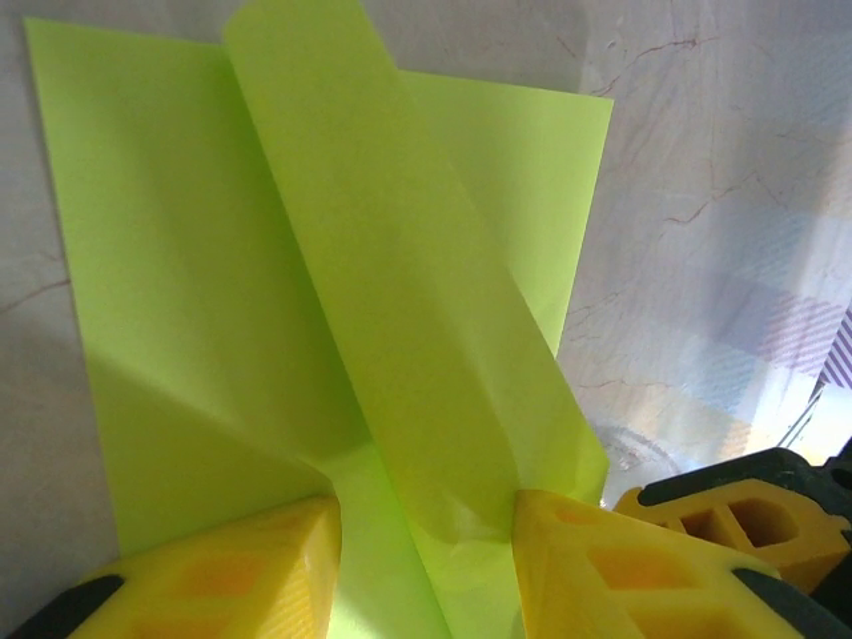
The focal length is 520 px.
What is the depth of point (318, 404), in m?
0.082
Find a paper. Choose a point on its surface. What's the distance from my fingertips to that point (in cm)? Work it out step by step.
Where the fingertips would meet: at (422, 519), depth: about 9.3 cm
Paper: at (229, 412), depth: about 7.1 cm
Forward = object depth - fingertip depth = 7.1 - 9.3 = -2.2 cm
Right of the fingertips: about -2.7 cm
Down from the fingertips: about -2.3 cm
Total distance = sqrt(forward^2 + right^2 + down^2) = sqrt((-2.2)^2 + (-2.7)^2 + (-2.3)^2) = 4.2 cm
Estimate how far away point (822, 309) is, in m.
0.390
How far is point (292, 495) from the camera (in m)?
0.085
